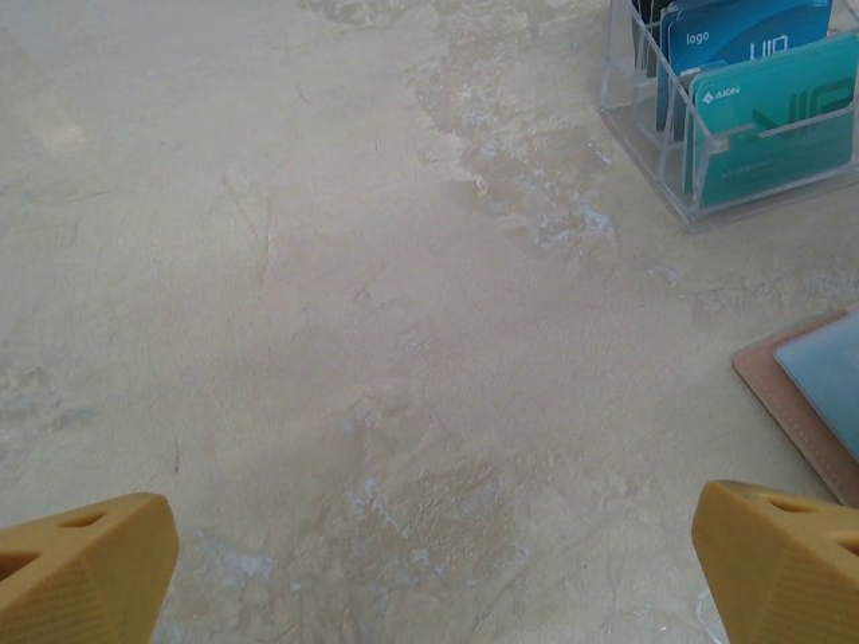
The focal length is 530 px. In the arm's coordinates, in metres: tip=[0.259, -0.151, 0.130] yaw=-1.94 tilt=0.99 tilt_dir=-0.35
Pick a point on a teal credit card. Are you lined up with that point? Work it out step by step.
Teal credit card: pixel (785, 87)
Spot straight below the gripper: (437, 569)
Error right in the picture ~ 0.168 m
Error up in the picture ~ 0.201 m
Picture right, in the arm's axes = (cos(yaw), sin(yaw)) = (cos(-1.94), sin(-1.94)) = (-0.361, -0.933)
Picture up, in the arm's axes = (-sin(yaw), cos(yaw)) = (0.933, -0.361)
Move = error right * picture right + error up * picture up = 0.168 * (-0.361, -0.933) + 0.201 * (0.933, -0.361) = (0.127, -0.229) m
Goal = tip + move = (0.259, -0.151) + (0.127, -0.229) = (0.386, -0.380) m
Length of the move = sqrt(0.127**2 + (-0.229)**2) = 0.262 m
Lined up (within 0.02 m)? 0.262 >= 0.02, so no
